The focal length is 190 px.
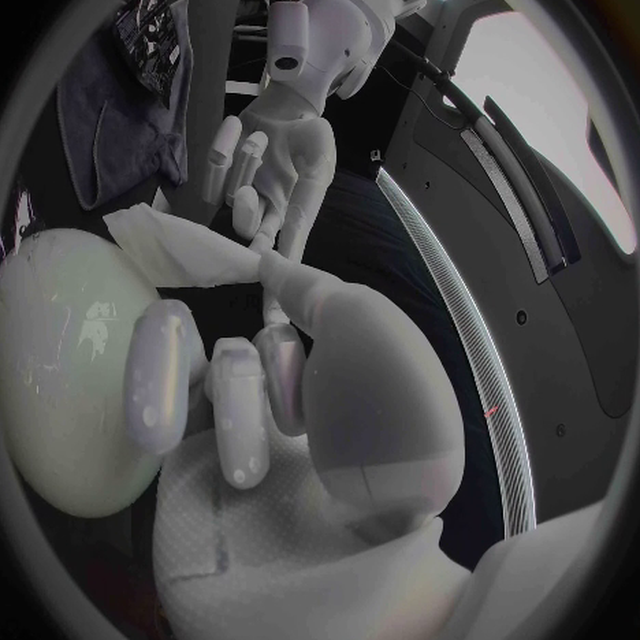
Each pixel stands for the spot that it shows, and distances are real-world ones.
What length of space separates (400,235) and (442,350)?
998 mm

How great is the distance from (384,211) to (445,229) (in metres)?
0.688

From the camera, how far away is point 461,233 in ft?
3.992

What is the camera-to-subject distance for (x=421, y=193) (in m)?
1.599

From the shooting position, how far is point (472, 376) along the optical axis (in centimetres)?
109.9

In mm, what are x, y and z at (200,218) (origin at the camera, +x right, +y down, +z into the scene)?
(-331, -229, 417)

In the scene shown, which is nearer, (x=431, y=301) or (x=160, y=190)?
(x=160, y=190)

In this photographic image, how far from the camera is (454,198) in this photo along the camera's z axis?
1.248 meters

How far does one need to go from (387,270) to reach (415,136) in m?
1.570

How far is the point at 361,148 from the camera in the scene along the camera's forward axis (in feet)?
6.575

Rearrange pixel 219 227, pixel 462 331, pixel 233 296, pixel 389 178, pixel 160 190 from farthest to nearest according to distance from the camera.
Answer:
pixel 389 178 > pixel 462 331 > pixel 219 227 > pixel 233 296 > pixel 160 190

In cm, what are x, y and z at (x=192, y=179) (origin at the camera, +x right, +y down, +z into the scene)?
(-30.3, -27.0, 32.6)

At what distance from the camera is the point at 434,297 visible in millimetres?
1376

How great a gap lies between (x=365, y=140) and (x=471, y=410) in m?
2.607

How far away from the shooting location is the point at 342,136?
1.864 m

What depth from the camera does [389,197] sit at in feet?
6.710

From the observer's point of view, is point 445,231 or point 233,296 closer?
point 233,296

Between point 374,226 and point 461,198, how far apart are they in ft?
2.718

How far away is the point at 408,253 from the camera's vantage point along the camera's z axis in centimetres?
155.0

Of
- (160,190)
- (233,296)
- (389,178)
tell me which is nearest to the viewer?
(160,190)

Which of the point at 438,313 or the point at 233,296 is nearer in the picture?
the point at 233,296

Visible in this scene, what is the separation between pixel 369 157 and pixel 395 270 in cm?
165.6

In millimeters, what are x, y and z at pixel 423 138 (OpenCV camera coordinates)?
(1158, -1600, 1481)
